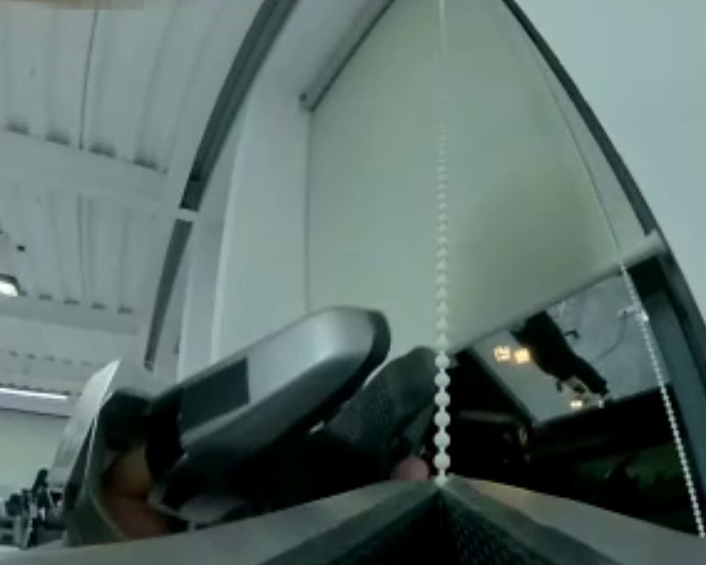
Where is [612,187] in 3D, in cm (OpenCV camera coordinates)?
(28.2, -11.0, 34.8)

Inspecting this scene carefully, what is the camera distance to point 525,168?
0.466 meters

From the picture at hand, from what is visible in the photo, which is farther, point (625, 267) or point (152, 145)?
point (152, 145)

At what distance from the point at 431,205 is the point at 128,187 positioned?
6.537 feet

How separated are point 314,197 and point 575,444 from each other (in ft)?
3.490

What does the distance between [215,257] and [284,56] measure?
1.080 metres

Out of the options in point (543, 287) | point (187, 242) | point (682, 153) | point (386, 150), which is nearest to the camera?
point (682, 153)

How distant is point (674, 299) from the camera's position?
299 millimetres

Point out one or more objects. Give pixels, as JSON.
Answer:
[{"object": "bead chain", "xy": [441, 284]}]

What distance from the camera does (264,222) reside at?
1040mm

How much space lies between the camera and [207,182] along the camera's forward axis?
6.359 ft

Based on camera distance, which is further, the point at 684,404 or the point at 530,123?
the point at 530,123

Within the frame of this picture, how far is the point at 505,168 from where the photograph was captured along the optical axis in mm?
498

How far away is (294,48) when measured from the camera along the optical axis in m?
1.231

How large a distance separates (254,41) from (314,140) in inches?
19.76

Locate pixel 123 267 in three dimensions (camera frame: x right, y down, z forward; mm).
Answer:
(-1775, -123, 2823)

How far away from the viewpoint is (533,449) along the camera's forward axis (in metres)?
1.028

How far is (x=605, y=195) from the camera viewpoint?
354mm
